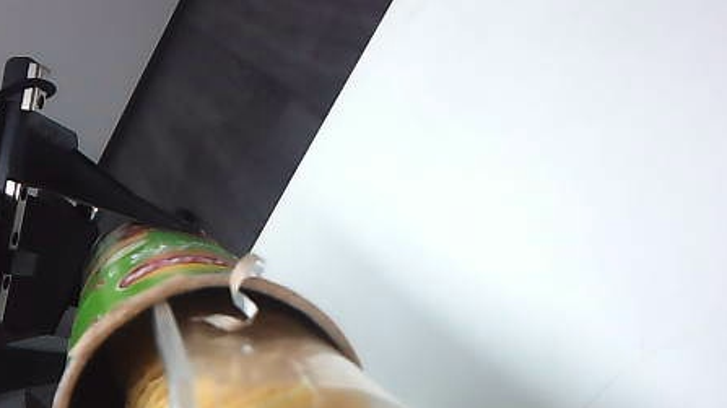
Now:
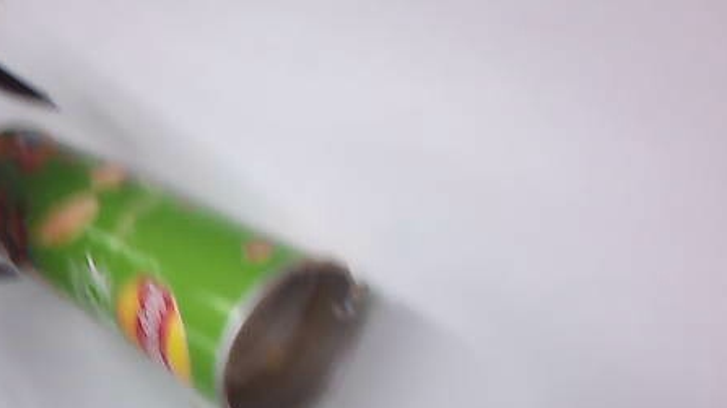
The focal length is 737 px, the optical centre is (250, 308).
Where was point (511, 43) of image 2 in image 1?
out of view
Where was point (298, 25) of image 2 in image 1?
[649, 140]
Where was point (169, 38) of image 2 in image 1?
[499, 161]
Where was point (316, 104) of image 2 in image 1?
[677, 225]
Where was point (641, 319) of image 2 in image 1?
out of view
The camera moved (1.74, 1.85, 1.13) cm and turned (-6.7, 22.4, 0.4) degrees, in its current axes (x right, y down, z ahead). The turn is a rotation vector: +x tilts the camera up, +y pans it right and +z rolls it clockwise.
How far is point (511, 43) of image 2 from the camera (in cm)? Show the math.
Same point in image 1: out of view, so can't triangulate
Depth by eye ≈ 29.3 cm
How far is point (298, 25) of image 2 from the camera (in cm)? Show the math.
Same point in image 1: (649, 140)
Lens distortion: small
Corrected for the turn = (649, 140) rotated by (6.7, -22.4, -0.4) degrees = (333, 70)
Parallax in y = 70 - 25 = 45 px
Pixels from centre = 70 - 308 = -238 px
Depth = (focal length × move down - pixels from centre × move ahead) / parallax = (737 × 1.85 - (-238) × 1.13) / 45 = (1363.45 - (-268.94)) / 45 = 1632.39 / 45 = 36.3 cm
